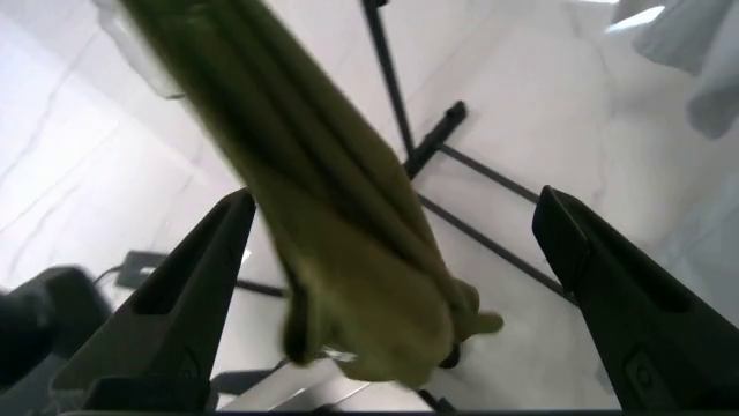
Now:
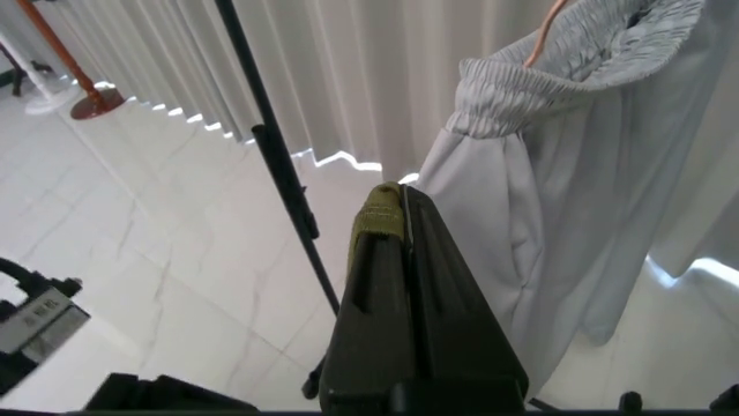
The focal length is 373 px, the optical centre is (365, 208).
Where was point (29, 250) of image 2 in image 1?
[76, 61]
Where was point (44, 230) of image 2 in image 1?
[87, 41]
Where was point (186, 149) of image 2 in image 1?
out of view
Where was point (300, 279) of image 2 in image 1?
[360, 99]
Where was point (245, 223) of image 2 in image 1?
[296, 33]
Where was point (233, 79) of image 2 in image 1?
out of view
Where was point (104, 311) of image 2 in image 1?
[150, 126]
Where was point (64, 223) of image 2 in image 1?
[105, 33]
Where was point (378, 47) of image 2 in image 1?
out of view
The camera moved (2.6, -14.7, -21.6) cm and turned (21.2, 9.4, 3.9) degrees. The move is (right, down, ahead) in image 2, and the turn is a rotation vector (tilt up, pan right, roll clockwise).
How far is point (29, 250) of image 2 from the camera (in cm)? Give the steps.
Same point in image 1: (76, 61)
Lens distortion: small
Corrected for the turn = (76, 61) rotated by (-21.2, -9.4, -3.9) degrees = (-17, 219)
Parallax in x = -17 - 29 = -46 px
Pixels from centre = -17 - 365 = -382 px
Depth = (focal length × move right - pixels from centre × move ahead) / parallax = (373 × 2.6 - (-382) × (-21.6)) / (-46) = (969.8 - 8251.2) / (-46) = -7281.4 / (-46) = 158.3 cm
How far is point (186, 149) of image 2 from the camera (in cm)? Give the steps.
Same point in image 1: out of view, so can't triangulate
Depth ≈ 203.0 cm
